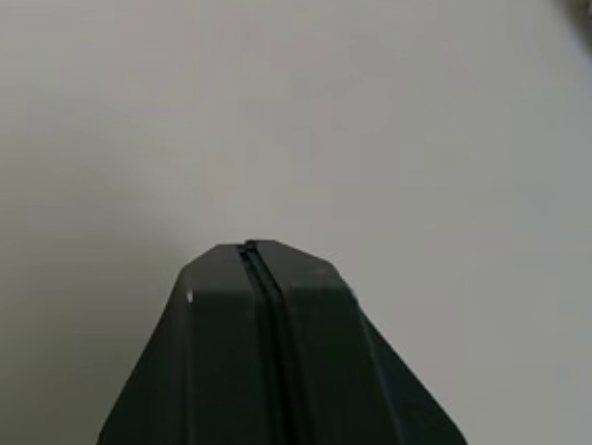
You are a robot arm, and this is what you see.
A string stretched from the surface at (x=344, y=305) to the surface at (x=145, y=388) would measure two centimetres.
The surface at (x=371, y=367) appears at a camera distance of seven centimetres.
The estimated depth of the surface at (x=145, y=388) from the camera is seven centimetres.
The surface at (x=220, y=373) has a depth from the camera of seven centimetres.
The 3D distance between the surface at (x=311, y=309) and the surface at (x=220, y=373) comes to one centimetre.
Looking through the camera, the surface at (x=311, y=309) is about seven centimetres away.
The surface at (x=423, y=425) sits seven centimetres from the camera.
